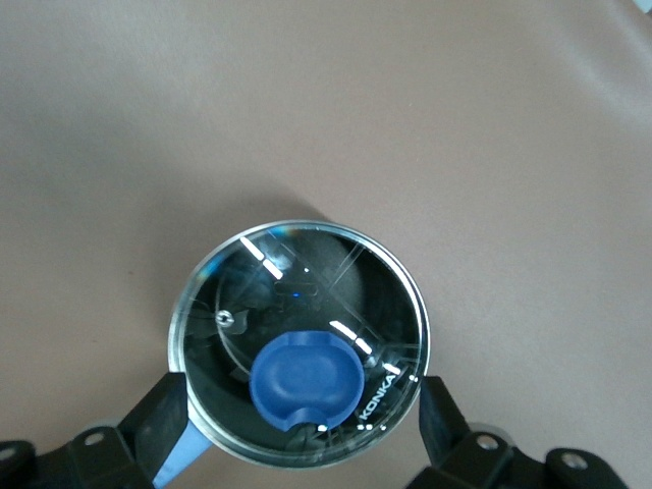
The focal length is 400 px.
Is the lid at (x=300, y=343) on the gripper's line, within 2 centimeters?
yes
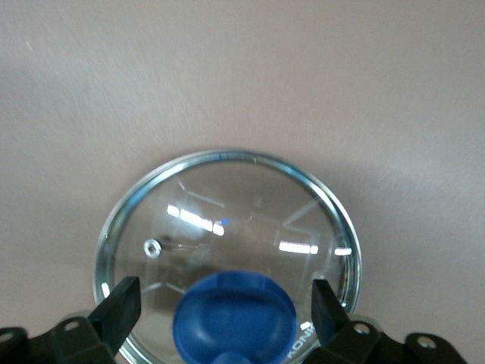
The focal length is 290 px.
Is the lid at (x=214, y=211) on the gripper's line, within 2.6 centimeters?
no
